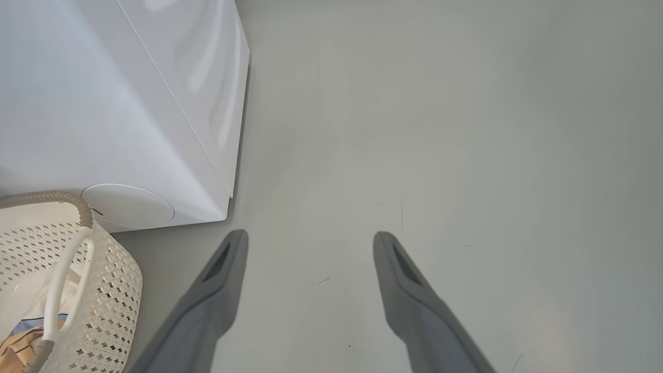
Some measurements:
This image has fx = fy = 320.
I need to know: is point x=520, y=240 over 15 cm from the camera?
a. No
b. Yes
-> b.
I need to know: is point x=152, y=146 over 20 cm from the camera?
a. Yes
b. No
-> a.
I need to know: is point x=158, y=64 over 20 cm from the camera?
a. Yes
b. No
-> a.
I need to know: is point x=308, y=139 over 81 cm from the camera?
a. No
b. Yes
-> a.
